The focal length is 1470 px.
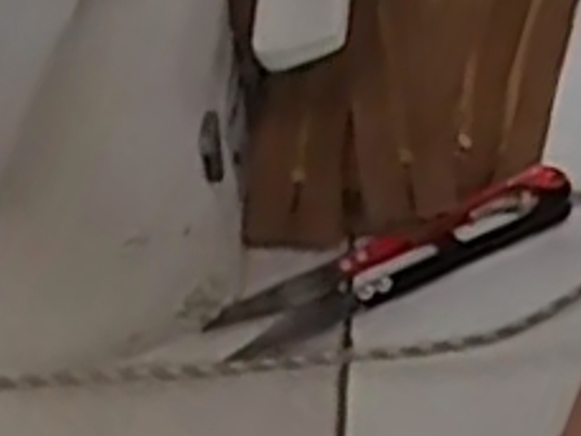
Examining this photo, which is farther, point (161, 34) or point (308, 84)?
point (308, 84)

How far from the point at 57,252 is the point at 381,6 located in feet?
0.435

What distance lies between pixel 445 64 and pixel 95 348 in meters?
0.133

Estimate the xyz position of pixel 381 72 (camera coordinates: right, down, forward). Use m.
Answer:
(0.026, -0.042, 0.420)

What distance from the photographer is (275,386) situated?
1.252 ft

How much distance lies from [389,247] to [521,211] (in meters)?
0.039

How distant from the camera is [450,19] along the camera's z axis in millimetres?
442

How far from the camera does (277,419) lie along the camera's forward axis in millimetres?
375

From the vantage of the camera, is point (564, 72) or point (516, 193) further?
point (564, 72)

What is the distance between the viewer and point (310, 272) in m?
0.406

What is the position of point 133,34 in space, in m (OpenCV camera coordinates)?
(-0.034, -0.040, 0.320)

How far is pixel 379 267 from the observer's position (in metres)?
0.399

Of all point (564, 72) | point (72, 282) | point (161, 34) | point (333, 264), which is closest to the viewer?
point (161, 34)

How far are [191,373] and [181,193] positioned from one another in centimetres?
5.1

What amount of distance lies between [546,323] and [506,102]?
0.082m

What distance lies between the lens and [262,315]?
0.397 m

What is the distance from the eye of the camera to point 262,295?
40.1 cm

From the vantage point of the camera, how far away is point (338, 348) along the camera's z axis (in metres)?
0.386

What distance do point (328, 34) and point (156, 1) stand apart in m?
0.057

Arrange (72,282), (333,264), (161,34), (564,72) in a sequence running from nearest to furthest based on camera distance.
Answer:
(161,34) → (72,282) → (333,264) → (564,72)

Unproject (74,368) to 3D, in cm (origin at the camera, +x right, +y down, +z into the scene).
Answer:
(-5.6, 3.9, 38.8)

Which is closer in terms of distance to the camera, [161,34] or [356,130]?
[161,34]

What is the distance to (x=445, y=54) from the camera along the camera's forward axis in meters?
0.434
